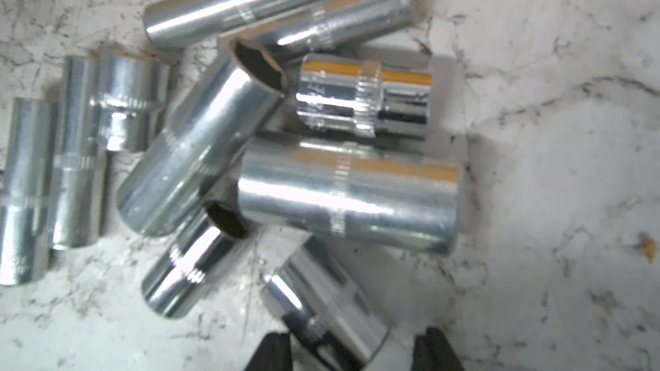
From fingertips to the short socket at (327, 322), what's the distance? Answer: 11mm
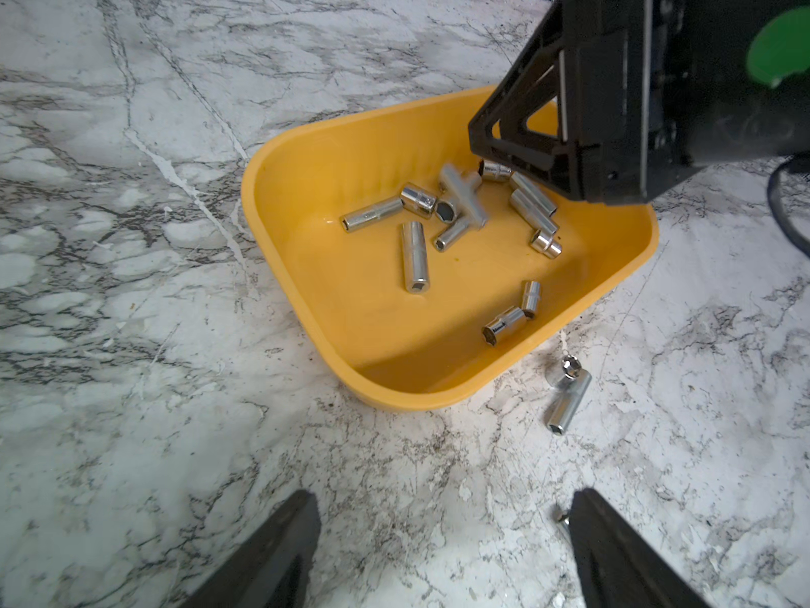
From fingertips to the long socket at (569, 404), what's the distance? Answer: 145mm
